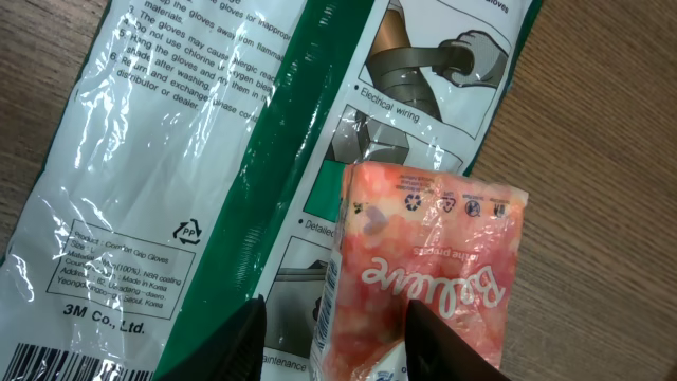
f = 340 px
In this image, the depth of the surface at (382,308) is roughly 9 centimeters.
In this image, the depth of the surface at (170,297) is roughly 10 centimeters.
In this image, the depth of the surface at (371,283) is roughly 9 centimeters.
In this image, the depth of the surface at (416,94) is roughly 12 centimeters.
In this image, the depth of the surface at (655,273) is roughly 17 centimeters.
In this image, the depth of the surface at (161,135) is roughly 10 centimeters.
